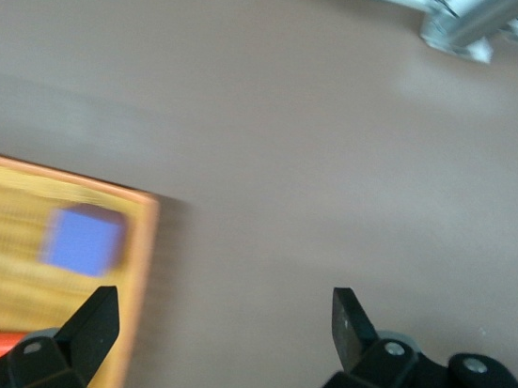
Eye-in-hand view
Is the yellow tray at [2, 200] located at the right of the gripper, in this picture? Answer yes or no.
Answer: No.
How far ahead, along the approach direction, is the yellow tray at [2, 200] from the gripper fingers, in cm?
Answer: Roughly 27.8 centimeters.
